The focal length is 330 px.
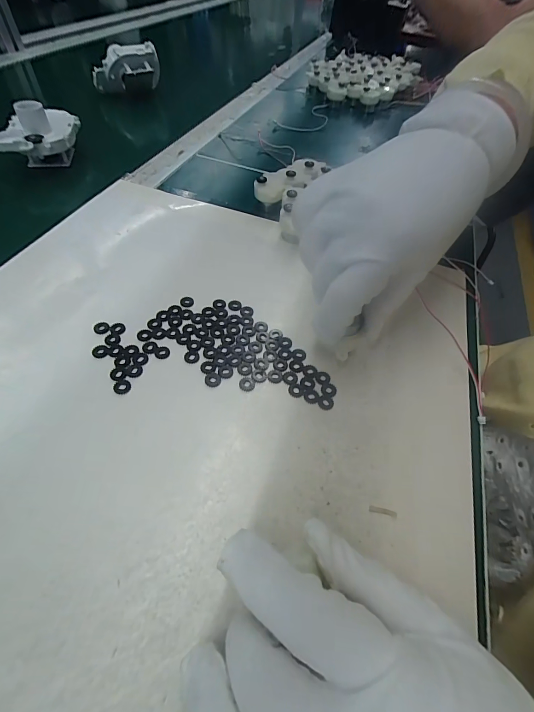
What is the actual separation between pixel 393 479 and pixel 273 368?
0.343 feet

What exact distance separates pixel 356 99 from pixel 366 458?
2.058 feet

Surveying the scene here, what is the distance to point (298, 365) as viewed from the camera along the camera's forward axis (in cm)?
24.0

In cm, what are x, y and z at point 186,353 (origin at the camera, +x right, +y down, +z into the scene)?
(-5.9, -0.2, 23.8)

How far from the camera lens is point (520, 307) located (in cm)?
136.9

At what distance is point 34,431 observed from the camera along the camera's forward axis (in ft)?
0.64

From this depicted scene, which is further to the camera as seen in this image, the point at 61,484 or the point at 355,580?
the point at 61,484

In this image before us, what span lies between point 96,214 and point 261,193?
16.4 cm

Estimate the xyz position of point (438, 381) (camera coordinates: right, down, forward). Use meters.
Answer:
(0.127, 0.019, 0.242)

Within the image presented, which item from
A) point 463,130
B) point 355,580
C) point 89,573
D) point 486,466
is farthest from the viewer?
point 486,466

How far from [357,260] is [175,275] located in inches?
7.26

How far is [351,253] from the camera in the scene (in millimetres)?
183

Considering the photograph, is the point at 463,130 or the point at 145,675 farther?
the point at 463,130

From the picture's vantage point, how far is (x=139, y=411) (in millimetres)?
209

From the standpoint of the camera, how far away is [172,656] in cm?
14.3

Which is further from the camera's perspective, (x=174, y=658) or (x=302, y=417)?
(x=302, y=417)

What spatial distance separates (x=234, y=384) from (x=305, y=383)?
0.05 meters

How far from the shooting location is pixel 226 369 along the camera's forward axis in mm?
232

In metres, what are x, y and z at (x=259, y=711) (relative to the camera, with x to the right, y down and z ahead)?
(-0.003, 0.118, 0.108)

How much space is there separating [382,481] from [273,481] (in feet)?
0.21

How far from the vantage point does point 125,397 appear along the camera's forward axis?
21.3cm

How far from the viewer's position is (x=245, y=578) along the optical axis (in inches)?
5.08

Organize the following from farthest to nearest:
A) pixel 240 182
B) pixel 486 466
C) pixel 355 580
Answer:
pixel 240 182
pixel 486 466
pixel 355 580
